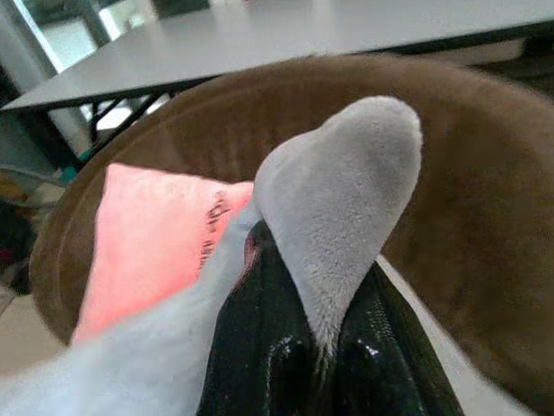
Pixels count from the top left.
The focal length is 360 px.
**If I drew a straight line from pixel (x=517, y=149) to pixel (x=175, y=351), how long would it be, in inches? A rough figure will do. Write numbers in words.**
Eighteen inches

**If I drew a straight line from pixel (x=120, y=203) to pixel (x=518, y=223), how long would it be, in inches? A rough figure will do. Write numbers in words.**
Twenty inches

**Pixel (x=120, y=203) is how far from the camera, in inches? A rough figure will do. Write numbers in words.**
Twenty-one inches

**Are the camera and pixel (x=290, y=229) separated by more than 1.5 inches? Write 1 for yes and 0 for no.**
1

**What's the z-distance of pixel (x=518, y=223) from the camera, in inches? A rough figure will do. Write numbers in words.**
Fifteen inches

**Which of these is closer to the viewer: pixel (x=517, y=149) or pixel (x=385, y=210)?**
Pixel (x=385, y=210)

